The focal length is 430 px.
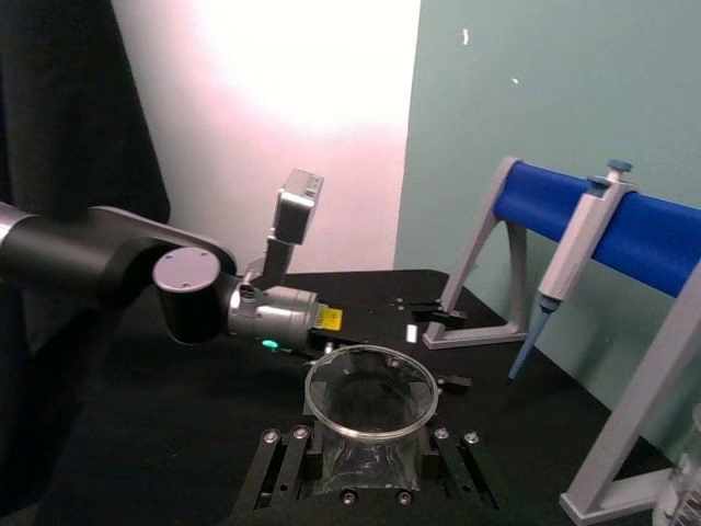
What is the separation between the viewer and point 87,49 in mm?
751

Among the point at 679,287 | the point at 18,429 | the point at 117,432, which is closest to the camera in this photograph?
the point at 679,287

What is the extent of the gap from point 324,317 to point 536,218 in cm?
27.1

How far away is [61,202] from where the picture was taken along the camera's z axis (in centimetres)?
74.4

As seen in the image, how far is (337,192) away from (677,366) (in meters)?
0.874

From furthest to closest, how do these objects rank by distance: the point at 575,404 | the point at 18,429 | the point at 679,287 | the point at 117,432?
the point at 18,429
the point at 575,404
the point at 117,432
the point at 679,287

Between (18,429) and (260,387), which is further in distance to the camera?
(18,429)

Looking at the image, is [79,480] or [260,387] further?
[260,387]

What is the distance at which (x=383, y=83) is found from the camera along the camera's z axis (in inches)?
40.50

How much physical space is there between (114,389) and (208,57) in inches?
29.28

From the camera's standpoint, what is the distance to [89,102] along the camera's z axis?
0.764 meters

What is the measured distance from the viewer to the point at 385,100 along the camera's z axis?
1.044 m

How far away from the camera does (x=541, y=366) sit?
60.4cm

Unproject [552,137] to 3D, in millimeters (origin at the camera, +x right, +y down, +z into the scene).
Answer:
(291, -179, 608)

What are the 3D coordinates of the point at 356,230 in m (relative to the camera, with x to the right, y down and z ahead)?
(0.023, -0.088, 1.166)

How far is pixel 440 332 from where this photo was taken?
0.618 metres

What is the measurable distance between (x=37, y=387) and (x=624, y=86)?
113.6cm

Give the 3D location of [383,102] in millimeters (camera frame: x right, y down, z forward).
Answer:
(88, -391, 1046)

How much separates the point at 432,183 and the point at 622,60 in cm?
49.7

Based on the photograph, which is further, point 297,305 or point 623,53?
point 623,53

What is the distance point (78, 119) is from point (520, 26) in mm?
754

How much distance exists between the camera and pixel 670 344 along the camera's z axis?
12.94 inches

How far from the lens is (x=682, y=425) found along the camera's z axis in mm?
445
